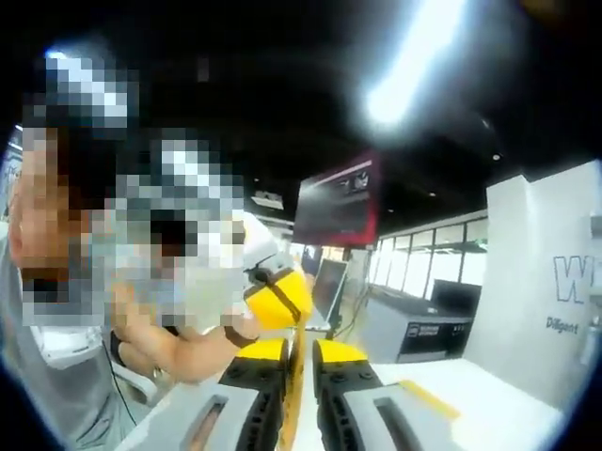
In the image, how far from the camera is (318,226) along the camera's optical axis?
82.4cm

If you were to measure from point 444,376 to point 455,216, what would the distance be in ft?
12.299

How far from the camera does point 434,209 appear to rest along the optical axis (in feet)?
10.241

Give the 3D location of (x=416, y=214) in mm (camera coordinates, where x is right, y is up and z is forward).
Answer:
(2432, 619, 3604)

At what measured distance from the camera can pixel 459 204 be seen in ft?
8.499

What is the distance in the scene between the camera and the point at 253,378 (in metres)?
0.065

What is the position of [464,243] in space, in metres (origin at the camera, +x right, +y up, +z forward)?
(3.055, 0.007, 2.748)

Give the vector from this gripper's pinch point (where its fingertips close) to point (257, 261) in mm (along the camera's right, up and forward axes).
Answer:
(-56, 37, 76)

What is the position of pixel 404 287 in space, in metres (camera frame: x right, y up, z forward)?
(2.510, -1.028, 4.191)

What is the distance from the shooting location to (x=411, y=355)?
1.793m

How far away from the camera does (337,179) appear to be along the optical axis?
75.2cm

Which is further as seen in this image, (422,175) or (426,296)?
(426,296)

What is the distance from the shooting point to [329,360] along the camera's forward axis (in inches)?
3.24

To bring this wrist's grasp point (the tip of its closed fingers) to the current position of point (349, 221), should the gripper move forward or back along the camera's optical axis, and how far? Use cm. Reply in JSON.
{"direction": "forward", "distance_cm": 51.9}

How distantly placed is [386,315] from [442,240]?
2378 mm

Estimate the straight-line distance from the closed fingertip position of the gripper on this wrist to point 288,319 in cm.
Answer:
2.6

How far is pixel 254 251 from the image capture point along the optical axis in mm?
206

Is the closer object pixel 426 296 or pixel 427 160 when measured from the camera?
pixel 427 160

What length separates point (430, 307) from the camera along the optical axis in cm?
235.7

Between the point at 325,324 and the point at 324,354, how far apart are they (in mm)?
626

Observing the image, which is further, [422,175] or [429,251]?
[429,251]

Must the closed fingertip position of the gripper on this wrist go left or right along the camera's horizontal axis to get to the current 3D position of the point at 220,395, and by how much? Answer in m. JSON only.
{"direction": "left", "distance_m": 0.038}

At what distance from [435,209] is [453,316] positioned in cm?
209.2

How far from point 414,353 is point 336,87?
2.985 meters

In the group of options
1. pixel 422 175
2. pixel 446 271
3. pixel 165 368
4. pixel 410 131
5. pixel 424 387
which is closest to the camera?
pixel 165 368

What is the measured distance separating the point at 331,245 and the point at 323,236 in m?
0.075

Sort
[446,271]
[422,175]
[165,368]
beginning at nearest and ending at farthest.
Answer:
[165,368] → [422,175] → [446,271]
